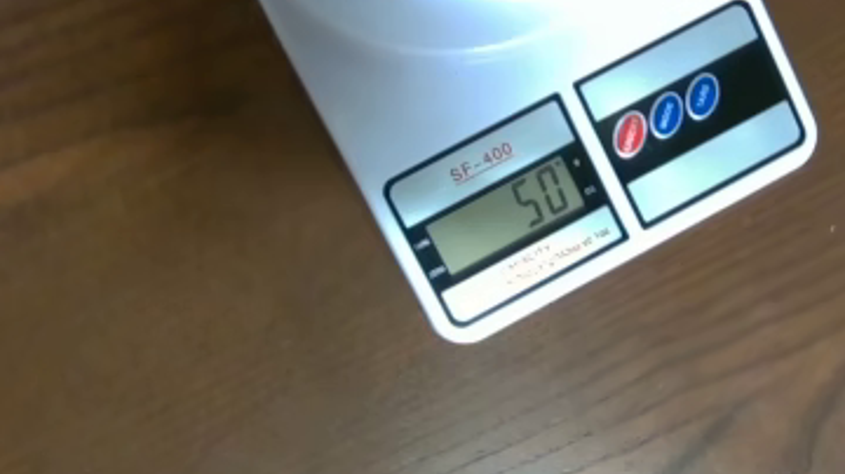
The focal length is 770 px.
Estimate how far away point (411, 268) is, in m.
0.254
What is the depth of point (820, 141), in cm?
28.1
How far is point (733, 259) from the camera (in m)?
0.278
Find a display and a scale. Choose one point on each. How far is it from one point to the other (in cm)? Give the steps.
Display: at (538, 195), depth ≈ 25.7 cm
Scale: at (548, 78), depth ≈ 25.4 cm
Offset across the image ≈ 3.9 cm
Depth offset = 25.7 − 25.4 = 0.3 cm
Distance = √(offset across the image² + depth offset²) = √(3.9² + 0.3²) = 3.9 cm
